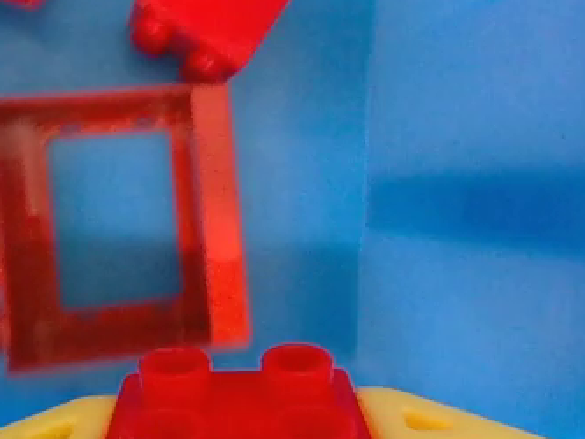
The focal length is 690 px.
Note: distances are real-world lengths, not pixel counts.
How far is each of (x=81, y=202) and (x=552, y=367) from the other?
122 millimetres

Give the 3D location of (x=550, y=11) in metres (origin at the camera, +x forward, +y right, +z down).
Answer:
(0.132, 0.049, -0.040)

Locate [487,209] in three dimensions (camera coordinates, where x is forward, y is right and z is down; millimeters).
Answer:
(151, 41, -2)

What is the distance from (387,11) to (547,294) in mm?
102

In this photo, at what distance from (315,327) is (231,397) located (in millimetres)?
125

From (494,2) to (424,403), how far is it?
97 mm

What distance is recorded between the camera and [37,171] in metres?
0.177

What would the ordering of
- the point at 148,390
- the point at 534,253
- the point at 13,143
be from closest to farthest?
1. the point at 148,390
2. the point at 534,253
3. the point at 13,143

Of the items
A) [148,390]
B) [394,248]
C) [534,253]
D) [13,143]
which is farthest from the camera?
[394,248]

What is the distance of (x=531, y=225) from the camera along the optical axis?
0.137 metres

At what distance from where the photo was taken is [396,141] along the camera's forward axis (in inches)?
7.52

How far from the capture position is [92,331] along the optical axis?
177 mm

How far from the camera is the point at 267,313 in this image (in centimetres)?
20.2

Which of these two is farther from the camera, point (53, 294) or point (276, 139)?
point (276, 139)

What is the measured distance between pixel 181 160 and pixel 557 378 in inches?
4.31

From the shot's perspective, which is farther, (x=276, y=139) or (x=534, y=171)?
(x=276, y=139)

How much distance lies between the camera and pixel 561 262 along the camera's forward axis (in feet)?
0.421

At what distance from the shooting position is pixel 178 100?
6.69 inches

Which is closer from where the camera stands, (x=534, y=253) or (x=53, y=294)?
(x=534, y=253)

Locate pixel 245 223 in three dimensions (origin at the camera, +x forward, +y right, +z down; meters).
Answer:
(0.200, -0.014, 0.001)

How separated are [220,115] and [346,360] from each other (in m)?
0.087

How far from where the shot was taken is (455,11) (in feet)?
0.542

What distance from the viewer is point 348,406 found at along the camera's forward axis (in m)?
0.082
